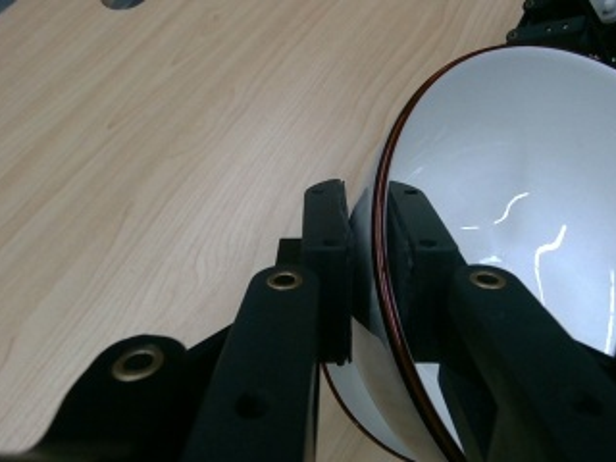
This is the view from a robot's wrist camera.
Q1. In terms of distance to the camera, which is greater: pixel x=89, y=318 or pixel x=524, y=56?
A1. pixel x=89, y=318

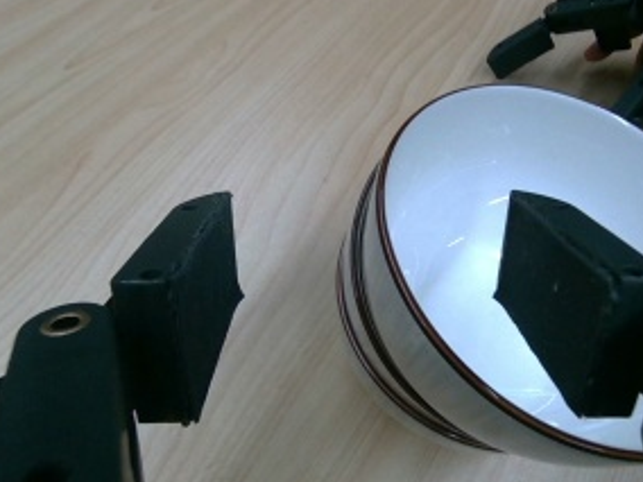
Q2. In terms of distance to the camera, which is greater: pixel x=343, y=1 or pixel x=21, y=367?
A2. pixel x=343, y=1

